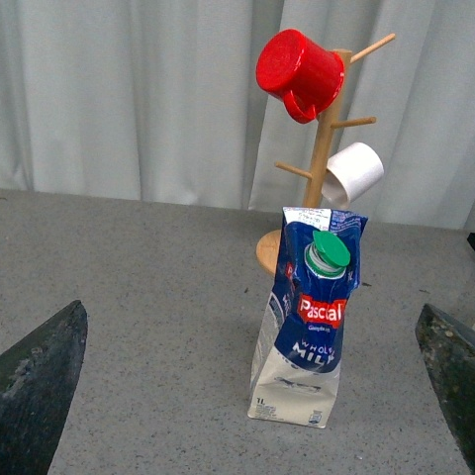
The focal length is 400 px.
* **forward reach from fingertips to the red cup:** 13.9in
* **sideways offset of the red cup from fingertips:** Right: 3.3in
